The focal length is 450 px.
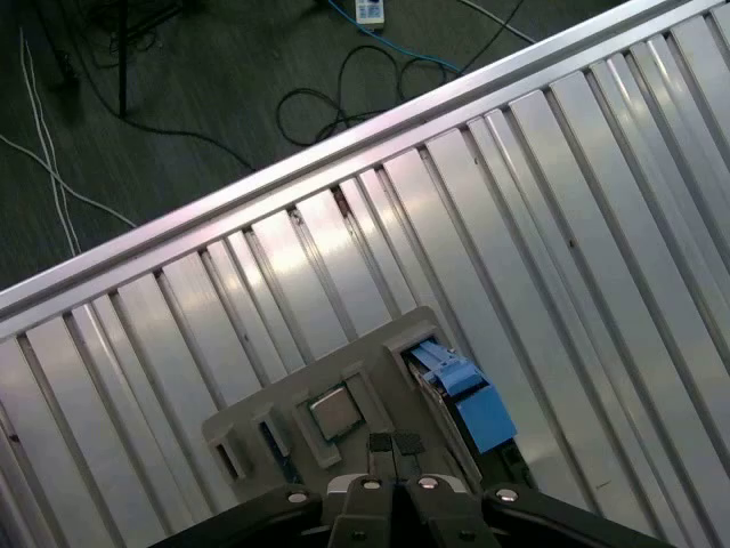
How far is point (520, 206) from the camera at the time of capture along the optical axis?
381 millimetres

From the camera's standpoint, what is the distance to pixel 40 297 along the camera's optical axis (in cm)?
36.2

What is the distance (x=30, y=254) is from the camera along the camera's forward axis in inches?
46.71

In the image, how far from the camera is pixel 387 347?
1.155 feet

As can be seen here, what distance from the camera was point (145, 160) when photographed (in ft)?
3.93

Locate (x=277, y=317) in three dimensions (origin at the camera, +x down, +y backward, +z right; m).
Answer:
(0.032, -0.369, -0.069)

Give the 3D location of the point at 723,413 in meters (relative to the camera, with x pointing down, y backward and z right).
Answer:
(0.114, -0.380, 0.307)

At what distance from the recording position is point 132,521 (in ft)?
1.18

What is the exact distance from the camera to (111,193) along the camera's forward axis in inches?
47.03

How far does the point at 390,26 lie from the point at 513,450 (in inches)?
50.52

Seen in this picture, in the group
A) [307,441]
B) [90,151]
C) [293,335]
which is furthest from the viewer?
[90,151]

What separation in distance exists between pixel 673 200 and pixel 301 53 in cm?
108.8

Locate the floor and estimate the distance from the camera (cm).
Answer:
[172, 103], 120.5 cm

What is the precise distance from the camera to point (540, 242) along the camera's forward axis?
38.1 centimetres

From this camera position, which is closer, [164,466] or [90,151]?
[164,466]

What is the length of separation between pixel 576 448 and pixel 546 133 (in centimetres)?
26.6

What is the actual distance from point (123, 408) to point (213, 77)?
1088mm
